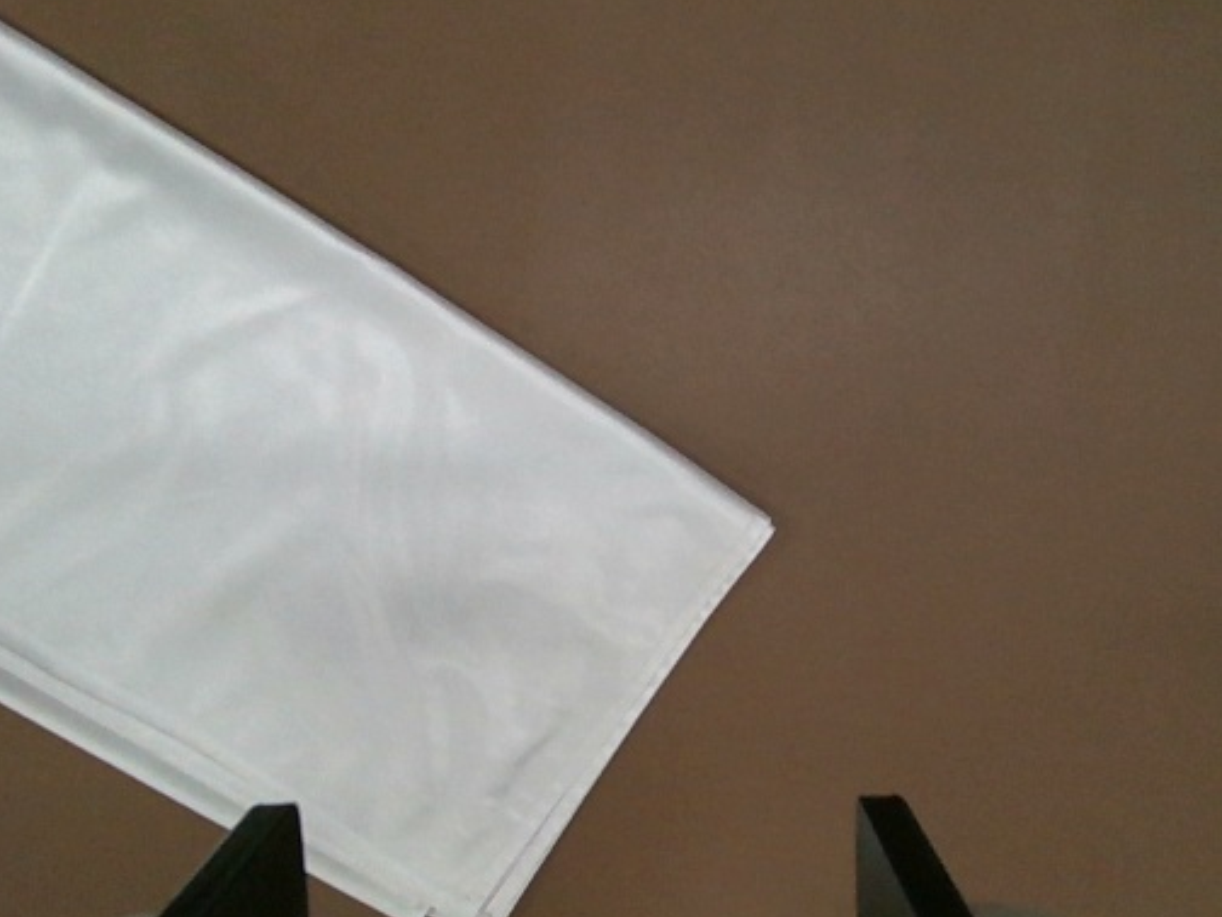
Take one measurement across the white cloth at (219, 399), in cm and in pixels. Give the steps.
Physical size ≈ 35.3 cm
Endpoints: (26, 714), (326, 226)
Size in the image = √((326 - 26)² + (714 - 226)²) = 573 px
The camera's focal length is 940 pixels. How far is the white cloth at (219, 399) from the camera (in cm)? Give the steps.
Depth = focal length · physical size / size in the image = 940 · 35.3 / 573 = 57.9 cm
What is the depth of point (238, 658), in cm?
57.7
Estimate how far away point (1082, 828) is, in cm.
61.2
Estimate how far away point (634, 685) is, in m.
0.59
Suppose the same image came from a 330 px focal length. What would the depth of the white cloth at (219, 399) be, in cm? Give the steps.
Depth = focal length · physical size / size in the image = 330 · 35.3 / 573 = 20.3 cm
